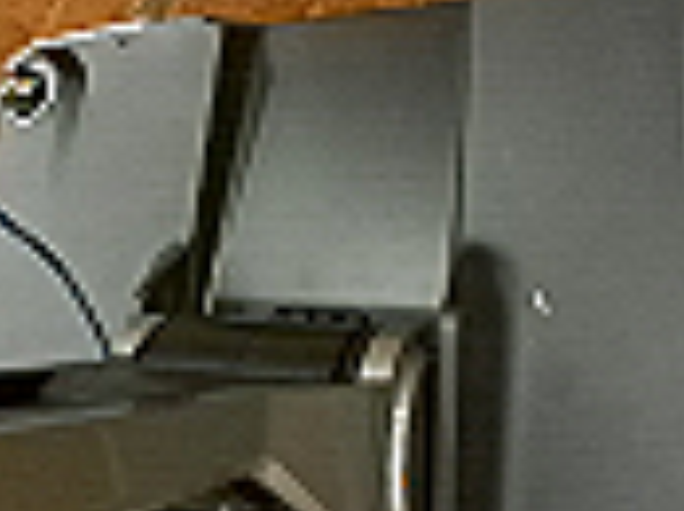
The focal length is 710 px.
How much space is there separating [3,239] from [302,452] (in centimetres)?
41.3

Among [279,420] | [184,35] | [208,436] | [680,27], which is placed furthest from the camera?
[184,35]

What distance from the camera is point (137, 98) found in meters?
0.54

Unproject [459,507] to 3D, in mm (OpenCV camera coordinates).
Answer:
(65, 139, 396)

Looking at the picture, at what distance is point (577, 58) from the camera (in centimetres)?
41.7

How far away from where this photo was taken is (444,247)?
44.8cm

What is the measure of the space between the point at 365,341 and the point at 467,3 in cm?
25.7

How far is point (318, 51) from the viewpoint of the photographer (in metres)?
0.53

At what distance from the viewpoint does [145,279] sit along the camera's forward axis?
0.52 m

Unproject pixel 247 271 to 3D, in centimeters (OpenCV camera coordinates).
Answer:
(-7.0, 1.2, 52.8)

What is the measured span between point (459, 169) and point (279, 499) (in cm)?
24.8

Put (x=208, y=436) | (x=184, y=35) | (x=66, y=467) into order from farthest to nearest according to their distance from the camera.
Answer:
(x=184, y=35)
(x=208, y=436)
(x=66, y=467)

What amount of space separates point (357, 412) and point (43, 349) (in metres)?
0.35

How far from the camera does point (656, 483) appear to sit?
0.38 m

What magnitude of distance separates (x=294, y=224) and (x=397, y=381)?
0.670 ft

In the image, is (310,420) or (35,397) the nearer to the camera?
(35,397)

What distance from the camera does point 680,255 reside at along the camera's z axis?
38.9cm

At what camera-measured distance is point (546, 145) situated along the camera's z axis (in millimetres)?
416

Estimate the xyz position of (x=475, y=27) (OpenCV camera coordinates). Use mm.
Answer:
(83, -143, 441)

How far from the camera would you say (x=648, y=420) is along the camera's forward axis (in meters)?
0.38

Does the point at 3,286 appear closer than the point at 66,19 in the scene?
Yes

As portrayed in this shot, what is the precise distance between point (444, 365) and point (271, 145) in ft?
0.80

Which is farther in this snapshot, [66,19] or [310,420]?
[66,19]
